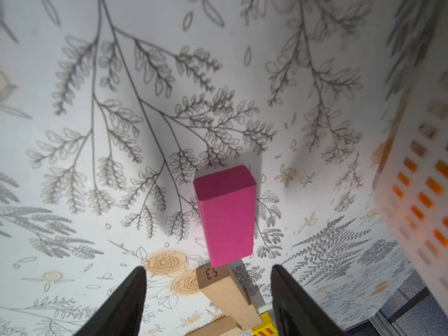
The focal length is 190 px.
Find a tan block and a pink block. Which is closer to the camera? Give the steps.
Tan block: at (224, 326), depth ≈ 21.4 cm
Pink block: at (226, 189), depth ≈ 8.7 cm
Compare the depths: 8.7 < 21.4
Closer to the camera: pink block
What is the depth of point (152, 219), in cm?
10.3
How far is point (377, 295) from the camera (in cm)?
38.9
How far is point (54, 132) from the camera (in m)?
0.067
